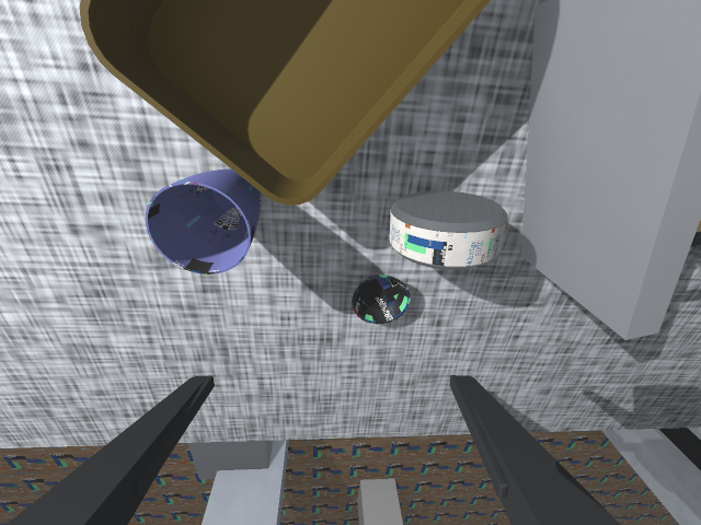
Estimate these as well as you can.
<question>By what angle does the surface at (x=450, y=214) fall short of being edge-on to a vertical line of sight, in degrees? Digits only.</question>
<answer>0</answer>
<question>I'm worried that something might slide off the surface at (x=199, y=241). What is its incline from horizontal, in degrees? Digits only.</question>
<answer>84</answer>
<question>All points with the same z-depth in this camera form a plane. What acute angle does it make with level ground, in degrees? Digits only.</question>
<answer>29</answer>
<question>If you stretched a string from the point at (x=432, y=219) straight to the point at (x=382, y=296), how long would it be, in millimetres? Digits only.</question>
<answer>130</answer>
